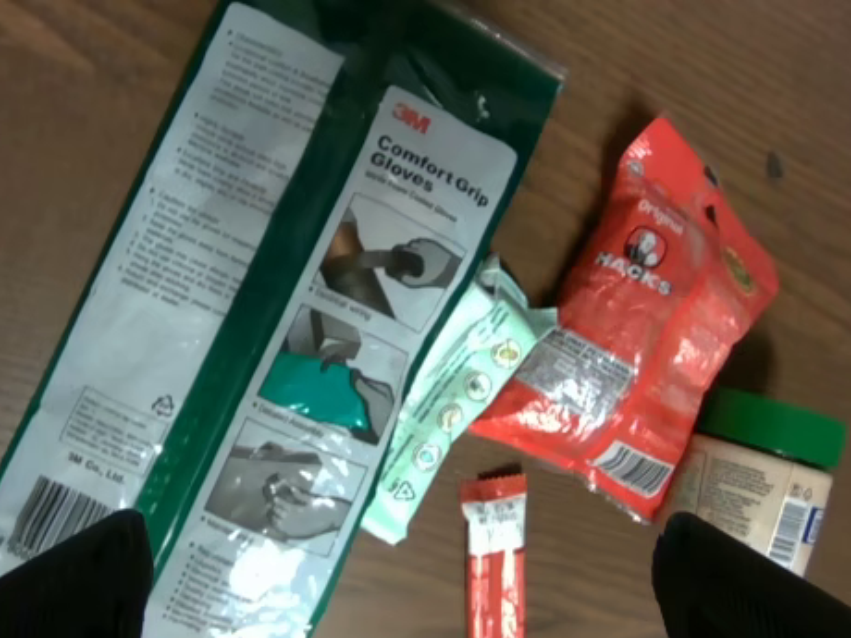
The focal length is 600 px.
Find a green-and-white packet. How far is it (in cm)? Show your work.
Pixel: (491, 333)
Endpoints: (364, 512), (521, 292)
Size in the image = sqrt((521 - 364)**2 + (512 - 292)**2) = 270 px
True size ~ 11.6 cm
Depth = focal length * true size / size in the image = 600 * 11.6 / 270 = 25.8 cm
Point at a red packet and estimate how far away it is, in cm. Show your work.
Pixel: (494, 496)
Endpoints: (468, 570), (524, 570)
Size in the image = 524 - 468 = 56 px
True size ~ 2.8 cm
Depth = focal length * true size / size in the image = 600 * 2.8 / 56 = 30.0 cm
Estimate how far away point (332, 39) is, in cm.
23.5
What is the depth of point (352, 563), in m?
0.275
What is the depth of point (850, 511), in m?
0.365
